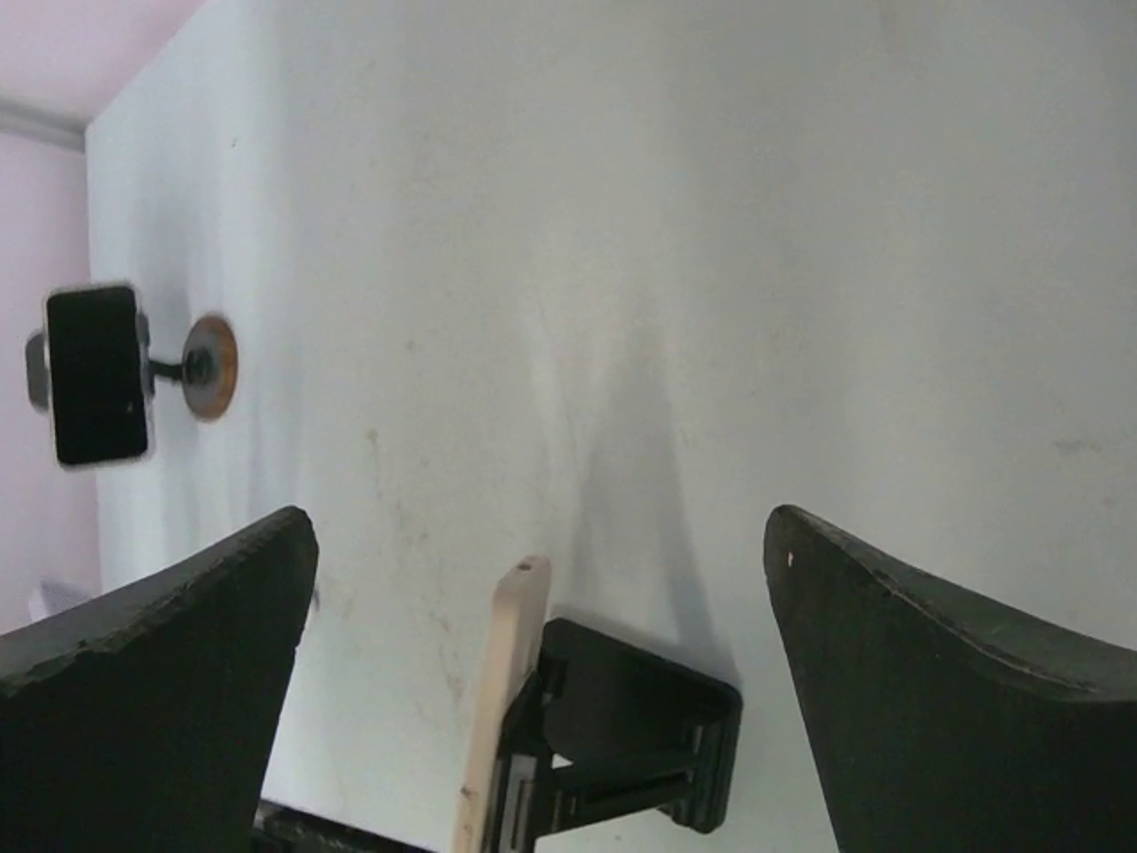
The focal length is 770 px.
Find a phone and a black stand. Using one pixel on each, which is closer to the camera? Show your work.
Phone: pixel (96, 347), depth: about 60.0 cm
Black stand: pixel (613, 709), depth: about 37.2 cm
Depths: 37.2 < 60.0
Closer: black stand
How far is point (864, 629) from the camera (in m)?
0.102
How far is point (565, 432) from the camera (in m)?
0.414
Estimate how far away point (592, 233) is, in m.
0.405
